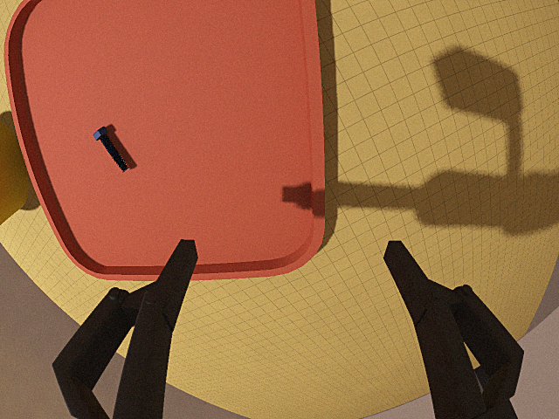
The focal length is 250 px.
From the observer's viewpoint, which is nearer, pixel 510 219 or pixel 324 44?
pixel 324 44

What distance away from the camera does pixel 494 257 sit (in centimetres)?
20.6

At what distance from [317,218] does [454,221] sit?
125 millimetres

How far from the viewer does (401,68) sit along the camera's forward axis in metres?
0.12

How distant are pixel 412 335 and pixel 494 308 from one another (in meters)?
0.15

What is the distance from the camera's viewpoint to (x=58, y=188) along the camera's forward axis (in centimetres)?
14.6

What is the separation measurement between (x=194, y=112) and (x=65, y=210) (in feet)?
0.47

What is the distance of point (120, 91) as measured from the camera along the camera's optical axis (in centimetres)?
11.9

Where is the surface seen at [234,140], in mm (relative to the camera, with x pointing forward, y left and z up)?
(139, 26, 40)

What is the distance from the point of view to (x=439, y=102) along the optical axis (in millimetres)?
132

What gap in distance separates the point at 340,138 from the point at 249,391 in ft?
1.24

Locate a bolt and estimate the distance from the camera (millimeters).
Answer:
(110,147), 130 millimeters

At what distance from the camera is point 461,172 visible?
0.16m

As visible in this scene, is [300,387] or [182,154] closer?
[182,154]

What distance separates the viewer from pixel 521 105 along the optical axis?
12.7 cm

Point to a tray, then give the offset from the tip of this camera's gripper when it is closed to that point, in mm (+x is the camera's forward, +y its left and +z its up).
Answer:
(175, 130), offset (28, 67, 64)

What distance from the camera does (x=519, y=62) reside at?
110 mm

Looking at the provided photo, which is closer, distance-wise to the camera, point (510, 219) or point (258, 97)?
point (258, 97)

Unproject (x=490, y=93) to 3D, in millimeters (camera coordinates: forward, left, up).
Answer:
(125, -153, 84)
